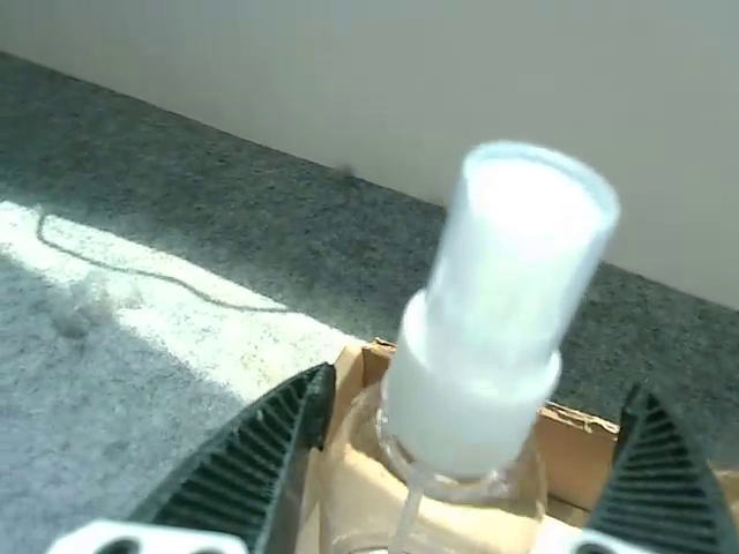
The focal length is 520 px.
Q: How far does the camera sit from pixel (140, 91) (m)? Just the number.
A: 0.377
Q: what is distance between pixel (149, 208) and pixel (124, 504)
(in m) Just the number.
A: 0.167
Q: the depth at pixel (124, 504) (m)? Just the number.
A: 0.168
Q: Find the depth of pixel (217, 181). (in m) Just the number.
A: 0.311
Q: Tell me by how much pixel (566, 489) is farther from the camera than pixel (659, 471). (in m) Just the number.
A: 0.089
